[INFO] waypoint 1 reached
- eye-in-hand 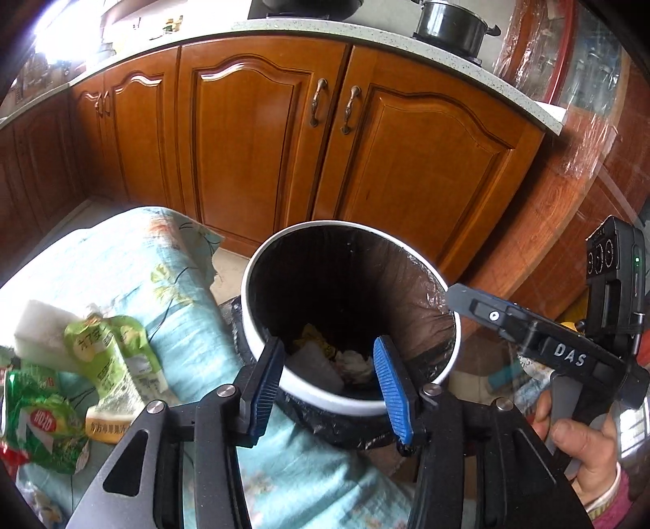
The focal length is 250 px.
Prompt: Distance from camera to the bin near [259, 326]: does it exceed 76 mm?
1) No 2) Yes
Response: 2

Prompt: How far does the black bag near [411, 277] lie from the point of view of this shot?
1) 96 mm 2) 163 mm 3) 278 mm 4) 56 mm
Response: 3

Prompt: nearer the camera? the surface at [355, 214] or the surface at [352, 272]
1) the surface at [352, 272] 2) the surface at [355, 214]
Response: 1

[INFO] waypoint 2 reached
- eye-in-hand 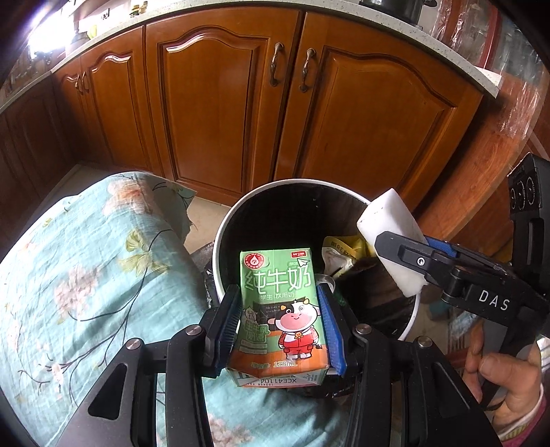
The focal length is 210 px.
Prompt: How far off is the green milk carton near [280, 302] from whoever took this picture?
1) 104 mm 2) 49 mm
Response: 1

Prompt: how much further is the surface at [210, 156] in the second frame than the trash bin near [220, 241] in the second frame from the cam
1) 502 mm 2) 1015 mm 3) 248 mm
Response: 1

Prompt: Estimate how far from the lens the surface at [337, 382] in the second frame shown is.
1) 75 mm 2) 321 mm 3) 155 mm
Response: 3

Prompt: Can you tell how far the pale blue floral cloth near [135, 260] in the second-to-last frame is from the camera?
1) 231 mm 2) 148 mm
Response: 1

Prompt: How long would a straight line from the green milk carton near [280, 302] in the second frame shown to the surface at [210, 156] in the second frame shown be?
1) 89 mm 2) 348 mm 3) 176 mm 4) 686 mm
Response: 4

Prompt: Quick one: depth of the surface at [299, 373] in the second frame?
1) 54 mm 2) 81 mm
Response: 2

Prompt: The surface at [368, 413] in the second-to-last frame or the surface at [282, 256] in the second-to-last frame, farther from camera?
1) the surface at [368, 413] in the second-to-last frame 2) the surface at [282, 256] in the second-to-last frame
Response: 2

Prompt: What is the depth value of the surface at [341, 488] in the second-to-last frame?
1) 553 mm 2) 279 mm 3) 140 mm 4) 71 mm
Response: 3

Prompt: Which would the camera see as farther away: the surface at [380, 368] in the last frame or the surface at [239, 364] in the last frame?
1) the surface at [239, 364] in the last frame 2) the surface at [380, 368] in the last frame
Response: 1

